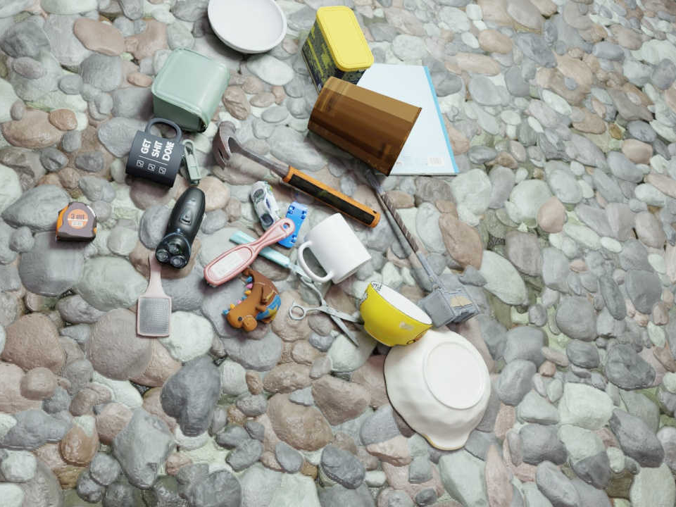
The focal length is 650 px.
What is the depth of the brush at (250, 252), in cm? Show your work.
Opposite edges: (205, 280), (293, 222)
Actual size across the view ≈ 16.7 cm
Size in pixels = √((293 - 205)² + (280 - 222)²) = 105 px
Depth = focal length × actual size / size in pixels = 650 × 16.7 / 105 = 103.4 cm
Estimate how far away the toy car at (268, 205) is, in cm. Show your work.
Opposite edges: (256, 182), (272, 224)
Actual size across the view ≈ 7.5 cm
Size in pixels = √((272 - 256)² + (224 - 182)²) = 45 px
Depth = focal length × actual size / size in pixels = 650 × 7.5 / 45 = 108.3 cm
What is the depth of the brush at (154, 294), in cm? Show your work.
Opposite edges: (153, 252), (147, 337)
Actual size across the view ≈ 12.6 cm
Size in pixels = √((153 - 147)² + (337 - 252)²) = 85 px
Depth = focal length × actual size / size in pixels = 650 × 12.6 / 85 = 96.4 cm
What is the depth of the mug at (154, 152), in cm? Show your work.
Opposite edges: (167, 120), (149, 181)
Actual size across the view ≈ 10.2 cm
Size in pixels = √((167 - 149)² + (181 - 120)²) = 64 px
Depth = focal length × actual size / size in pixels = 650 × 10.2 / 64 = 103.6 cm
